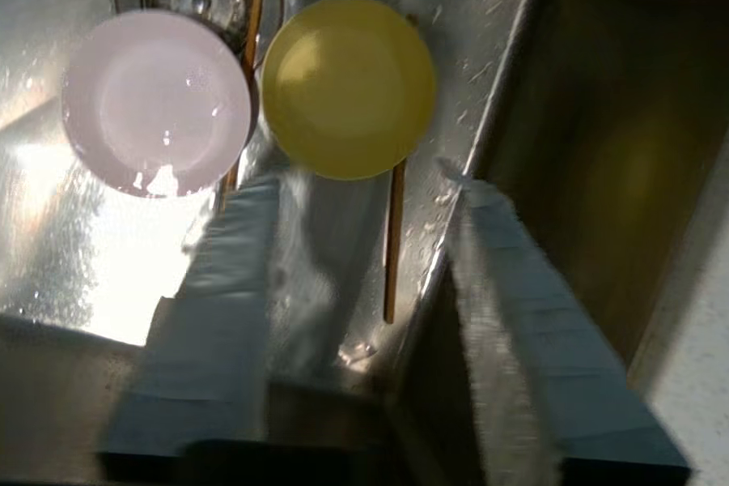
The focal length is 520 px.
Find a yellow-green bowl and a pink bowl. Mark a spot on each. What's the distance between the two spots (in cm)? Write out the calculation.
Yellow-green bowl: pixel (350, 86), depth: about 35.8 cm
Pink bowl: pixel (158, 101), depth: about 34.5 cm
Difference in the image plane: about 12.9 cm
Depth difference = 35.8 - 34.5 = 1.3 cm
Distance = sqrt(difference in the image plane^2 + depth difference^2) = sqrt(12.9^2 + 1.3^2) = 13.0 cm
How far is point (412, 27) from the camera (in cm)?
35.2
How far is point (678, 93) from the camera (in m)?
0.250
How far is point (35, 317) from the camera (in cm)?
40.3
